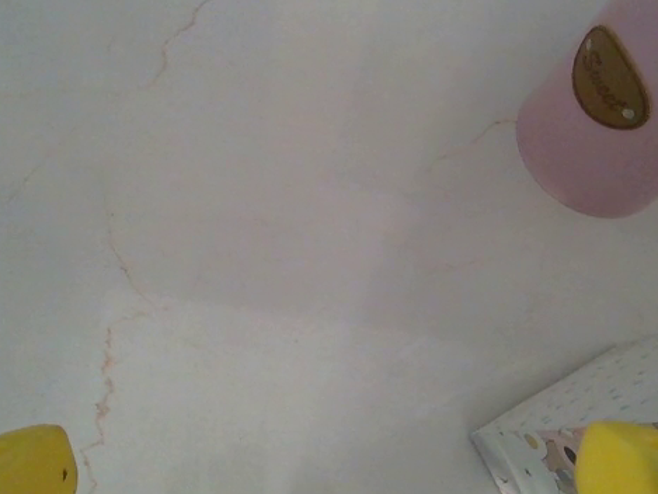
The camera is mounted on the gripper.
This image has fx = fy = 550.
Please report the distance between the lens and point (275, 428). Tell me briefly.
10.9in from the camera.
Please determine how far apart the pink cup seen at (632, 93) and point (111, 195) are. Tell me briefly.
About 10.9in apart.
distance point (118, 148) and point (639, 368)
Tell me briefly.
My estimate is 11.5in.
